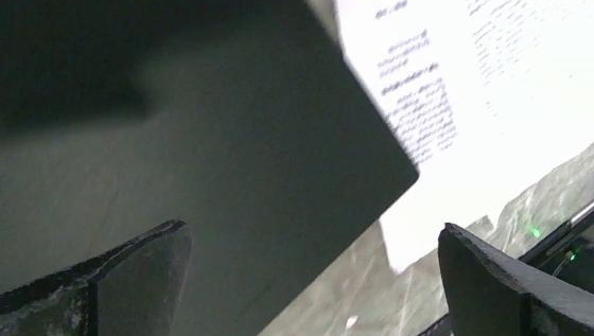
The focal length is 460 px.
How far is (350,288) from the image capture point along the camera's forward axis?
0.29 metres

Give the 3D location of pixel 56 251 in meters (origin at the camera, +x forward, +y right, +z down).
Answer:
(0.192, -0.097, 0.034)

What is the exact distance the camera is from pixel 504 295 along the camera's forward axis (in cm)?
9.1

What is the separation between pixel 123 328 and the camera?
0.349 ft

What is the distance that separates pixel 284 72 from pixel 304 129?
3.1 centimetres

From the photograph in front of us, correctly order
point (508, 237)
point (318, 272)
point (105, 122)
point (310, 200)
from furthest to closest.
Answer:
1. point (508, 237)
2. point (318, 272)
3. point (310, 200)
4. point (105, 122)

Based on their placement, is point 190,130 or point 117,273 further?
point 190,130

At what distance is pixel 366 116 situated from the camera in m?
0.23

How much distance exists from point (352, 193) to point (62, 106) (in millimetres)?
146

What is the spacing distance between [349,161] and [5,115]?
0.15m

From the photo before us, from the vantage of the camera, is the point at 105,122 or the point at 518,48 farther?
the point at 518,48

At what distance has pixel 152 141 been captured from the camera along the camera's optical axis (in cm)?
18.8

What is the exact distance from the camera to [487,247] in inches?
4.44

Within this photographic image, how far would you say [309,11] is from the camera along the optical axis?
0.19 metres

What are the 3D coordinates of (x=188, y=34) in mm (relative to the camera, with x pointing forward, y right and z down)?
(175, -40, -50)

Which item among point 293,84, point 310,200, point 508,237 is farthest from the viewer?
point 508,237

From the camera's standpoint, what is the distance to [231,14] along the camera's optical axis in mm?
179

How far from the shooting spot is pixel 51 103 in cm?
16.6

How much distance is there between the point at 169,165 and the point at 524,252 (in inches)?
12.69

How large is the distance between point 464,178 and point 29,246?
9.46 inches

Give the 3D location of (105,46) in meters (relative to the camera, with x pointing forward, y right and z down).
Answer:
(0.165, -0.066, -0.043)

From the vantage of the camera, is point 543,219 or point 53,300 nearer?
point 53,300
